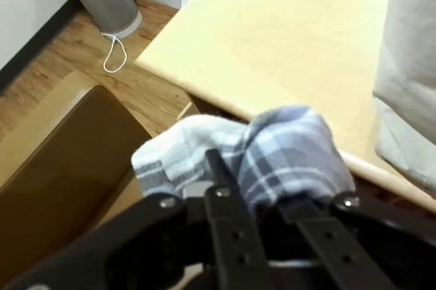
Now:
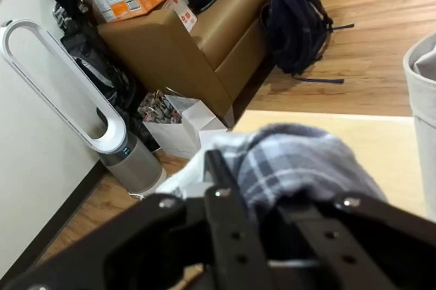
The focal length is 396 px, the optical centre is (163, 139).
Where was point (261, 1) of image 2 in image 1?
out of view
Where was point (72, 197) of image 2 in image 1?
[43, 31]
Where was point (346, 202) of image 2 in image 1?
on the gripper
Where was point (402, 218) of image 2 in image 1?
on the gripper
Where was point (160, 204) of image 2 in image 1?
on the gripper
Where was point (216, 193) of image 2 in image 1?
on the gripper
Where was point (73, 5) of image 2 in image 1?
out of view
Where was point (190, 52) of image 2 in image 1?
out of view
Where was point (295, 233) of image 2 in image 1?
on the gripper
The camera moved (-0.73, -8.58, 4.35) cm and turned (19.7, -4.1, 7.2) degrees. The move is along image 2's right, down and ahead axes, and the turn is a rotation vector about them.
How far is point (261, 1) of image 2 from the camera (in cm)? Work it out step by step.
Same point in image 1: out of view, so can't triangulate
Estimated depth ≈ 214.9 cm
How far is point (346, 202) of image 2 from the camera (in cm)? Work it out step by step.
Same point in image 1: it moves with the camera, so can't triangulate
Estimated depth ≈ 12.1 cm
